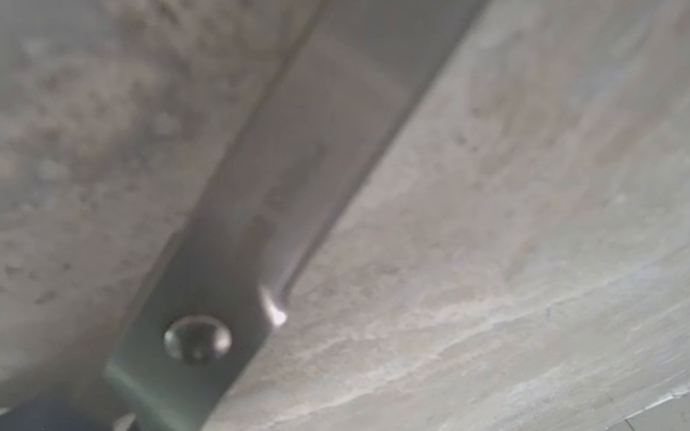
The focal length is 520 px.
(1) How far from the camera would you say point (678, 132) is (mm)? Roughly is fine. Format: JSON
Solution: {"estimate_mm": 89}
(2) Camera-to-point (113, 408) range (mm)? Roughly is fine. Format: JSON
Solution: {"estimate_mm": 69}
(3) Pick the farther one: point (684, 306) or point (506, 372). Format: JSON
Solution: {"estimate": "point (684, 306)"}
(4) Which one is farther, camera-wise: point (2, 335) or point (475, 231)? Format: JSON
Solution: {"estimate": "point (475, 231)"}
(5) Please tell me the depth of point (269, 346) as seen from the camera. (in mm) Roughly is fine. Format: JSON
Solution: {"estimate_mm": 85}
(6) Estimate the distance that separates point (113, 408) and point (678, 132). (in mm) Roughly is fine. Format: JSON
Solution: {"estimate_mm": 89}
